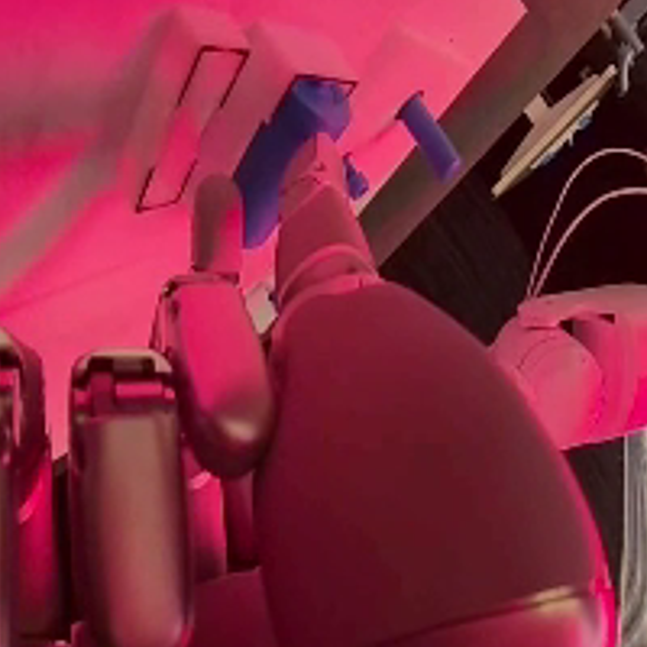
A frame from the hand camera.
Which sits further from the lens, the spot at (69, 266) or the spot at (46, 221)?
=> The spot at (69, 266).
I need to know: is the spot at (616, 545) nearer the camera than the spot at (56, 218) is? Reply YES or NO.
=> NO.
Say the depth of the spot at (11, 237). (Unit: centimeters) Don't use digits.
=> Eleven centimetres.
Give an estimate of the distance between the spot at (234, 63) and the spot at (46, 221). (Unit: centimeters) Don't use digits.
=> Seven centimetres.
